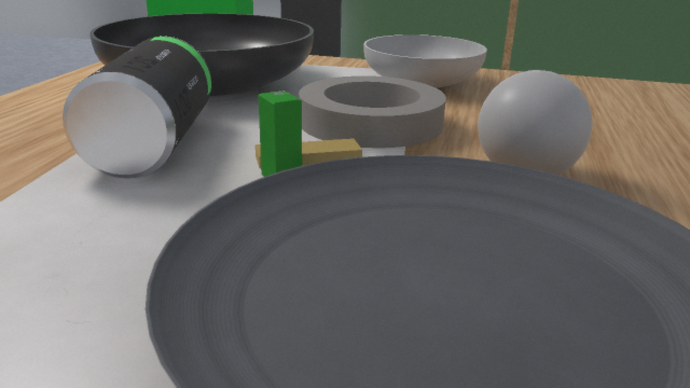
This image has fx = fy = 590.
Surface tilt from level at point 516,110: 62 deg
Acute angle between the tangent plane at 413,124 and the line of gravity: 0 deg
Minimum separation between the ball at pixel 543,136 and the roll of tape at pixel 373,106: 4.6 centimeters
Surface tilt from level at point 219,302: 22 deg
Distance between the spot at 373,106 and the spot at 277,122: 18.4 centimeters
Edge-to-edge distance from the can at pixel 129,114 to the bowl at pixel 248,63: 1.4 centimeters
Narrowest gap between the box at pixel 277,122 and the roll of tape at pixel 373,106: 6.1 centimeters
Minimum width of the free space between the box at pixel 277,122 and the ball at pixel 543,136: 11.3 centimeters
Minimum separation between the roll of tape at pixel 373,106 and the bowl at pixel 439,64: 3.3 centimeters
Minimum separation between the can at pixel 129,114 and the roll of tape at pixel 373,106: 6.7 centimeters
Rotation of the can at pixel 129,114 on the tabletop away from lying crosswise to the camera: 89 deg
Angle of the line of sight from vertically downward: 65 deg
